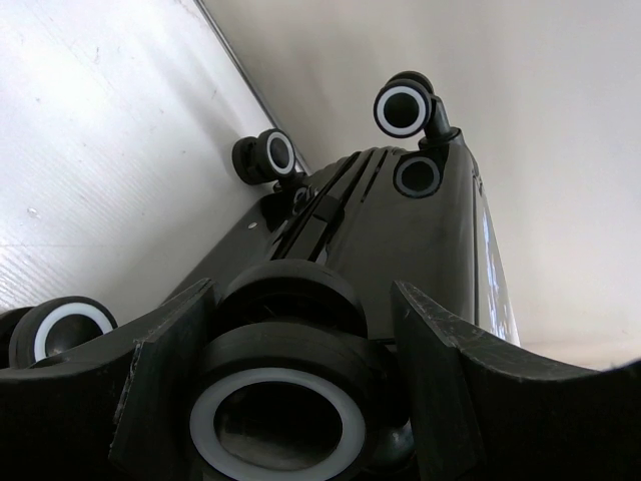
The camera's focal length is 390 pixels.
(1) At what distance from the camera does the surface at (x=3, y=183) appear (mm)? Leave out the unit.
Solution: 233
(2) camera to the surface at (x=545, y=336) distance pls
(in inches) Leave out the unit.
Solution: 33.9
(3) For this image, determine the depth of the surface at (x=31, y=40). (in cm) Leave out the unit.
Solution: 26.3
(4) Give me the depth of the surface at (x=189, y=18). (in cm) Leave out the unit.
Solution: 41.0
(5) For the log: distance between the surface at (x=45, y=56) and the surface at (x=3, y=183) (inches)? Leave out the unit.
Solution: 4.0
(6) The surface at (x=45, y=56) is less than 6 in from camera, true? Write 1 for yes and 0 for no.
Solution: 0
